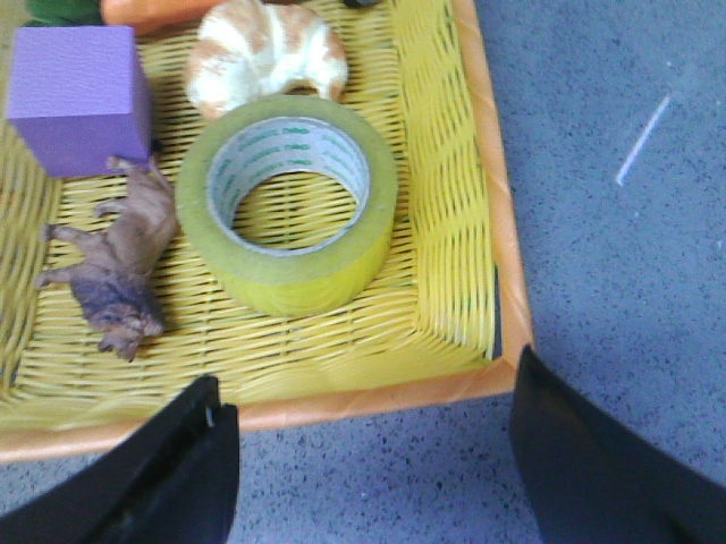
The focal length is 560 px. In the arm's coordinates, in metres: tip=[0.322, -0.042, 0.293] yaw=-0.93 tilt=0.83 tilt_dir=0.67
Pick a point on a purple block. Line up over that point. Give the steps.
Purple block: at (79, 102)
Where the gripper would land: (387, 490)
Error right in the image ≈ -0.153 m
Error up in the image ≈ 0.185 m
Image right, in the arm's axes = (cos(yaw), sin(yaw)) = (cos(-0.93), sin(-0.93)) = (0.598, -0.802)
Image up, in the arm's axes = (-sin(yaw), cos(yaw)) = (0.802, 0.598)
Move = error right × image right + error up × image up = -0.153 × (0.598, -0.802) + 0.185 × (0.802, 0.598) = (0.057, 0.233) m
Target = tip + move = (0.322, -0.042) + (0.057, 0.233) = (0.379, 0.191) m
Distance to move = √(0.057² + 0.233²) = 0.240 m
Lined up before moving (within 0.02 m)? 0.240 ≥ 0.02, so no
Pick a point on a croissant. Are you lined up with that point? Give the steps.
Croissant: at (258, 50)
Where the gripper would land: (387, 490)
Error right in the image ≈ -0.067 m
Error up in the image ≈ 0.241 m
Image right, in the arm's axes = (cos(yaw), sin(yaw)) = (cos(-0.93), sin(-0.93)) = (0.598, -0.802)
Image up, in the arm's axes = (-sin(yaw), cos(yaw)) = (0.802, 0.598)
Move = error right × image right + error up × image up = -0.067 × (0.598, -0.802) + 0.241 × (0.802, 0.598) = (0.153, 0.198) m
Target = tip + move = (0.322, -0.042) + (0.153, 0.198) = (0.475, 0.156) m
Distance to move = √(0.153² + 0.198²) = 0.250 m
Lined up (within 0.02 m)? 0.250 ≥ 0.02, so no
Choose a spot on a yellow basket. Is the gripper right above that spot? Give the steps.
Yellow basket: at (412, 345)
Where the gripper would land: (387, 490)
Error right in the image ≈ 0.016 m
Error up in the image ≈ 0.065 m
Image right, in the arm's axes = (cos(yaw), sin(yaw)) = (cos(-0.93), sin(-0.93)) = (0.598, -0.802)
Image up, in the arm's axes = (-sin(yaw), cos(yaw)) = (0.802, 0.598)
Move = error right × image right + error up × image up = 0.016 × (0.598, -0.802) + 0.065 × (0.802, 0.598) = (0.062, 0.026) m
Target = tip + move = (0.322, -0.042) + (0.062, 0.026) = (0.384, -0.016) m
Distance to move = √(0.062² + 0.026²) = 0.067 m
Lined up (within 0.02 m)? 0.067 ≥ 0.02, so no
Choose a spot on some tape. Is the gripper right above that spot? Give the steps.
Tape: at (266, 138)
Where the gripper would land: (387, 490)
Error right in the image ≈ -0.059 m
Error up in the image ≈ 0.176 m
Image right, in the arm's axes = (cos(yaw), sin(yaw)) = (cos(-0.93), sin(-0.93)) = (0.598, -0.802)
Image up, in the arm's axes = (-sin(yaw), cos(yaw)) = (0.802, 0.598)
Move = error right × image right + error up × image up = -0.059 × (0.598, -0.802) + 0.176 × (0.802, 0.598) = (0.106, 0.153) m
Target = tip + move = (0.322, -0.042) + (0.106, 0.153) = (0.428, 0.111) m
Distance to move = √(0.106² + 0.153²) = 0.186 m
Lined up (within 0.02 m)? 0.186 ≥ 0.02, so no
